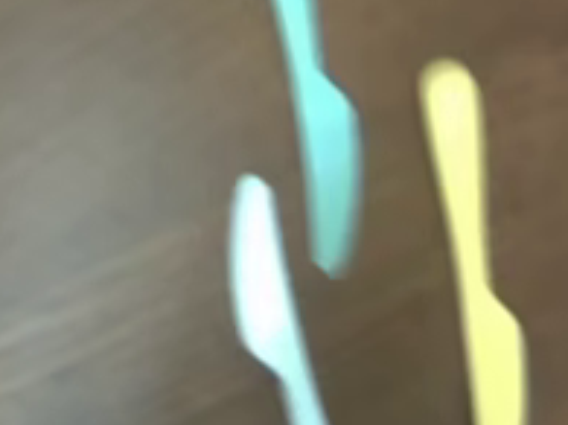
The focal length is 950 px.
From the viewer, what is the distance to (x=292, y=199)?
407 mm

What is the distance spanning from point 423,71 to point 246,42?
73 mm

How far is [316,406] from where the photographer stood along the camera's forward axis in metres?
0.40

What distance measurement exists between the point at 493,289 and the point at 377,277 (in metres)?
0.05

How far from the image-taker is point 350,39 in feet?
1.36

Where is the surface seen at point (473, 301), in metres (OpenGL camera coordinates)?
(0.073, -0.036, -0.414)

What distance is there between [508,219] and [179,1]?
162 millimetres

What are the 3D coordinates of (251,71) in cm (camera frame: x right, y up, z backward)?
(-1.5, 5.9, -40.9)

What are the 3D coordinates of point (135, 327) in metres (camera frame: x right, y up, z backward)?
(-0.062, -0.048, -0.396)

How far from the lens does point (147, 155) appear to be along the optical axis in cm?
40.1

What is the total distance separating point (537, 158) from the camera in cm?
42.1

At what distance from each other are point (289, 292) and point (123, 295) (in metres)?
0.07

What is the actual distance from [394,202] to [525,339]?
0.07 meters

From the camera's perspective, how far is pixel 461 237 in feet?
1.36

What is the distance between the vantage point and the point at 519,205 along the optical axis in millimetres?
419

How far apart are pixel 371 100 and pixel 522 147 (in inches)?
2.48

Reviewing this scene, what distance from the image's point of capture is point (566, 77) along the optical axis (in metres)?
0.42

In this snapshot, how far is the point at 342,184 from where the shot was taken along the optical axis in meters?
0.41
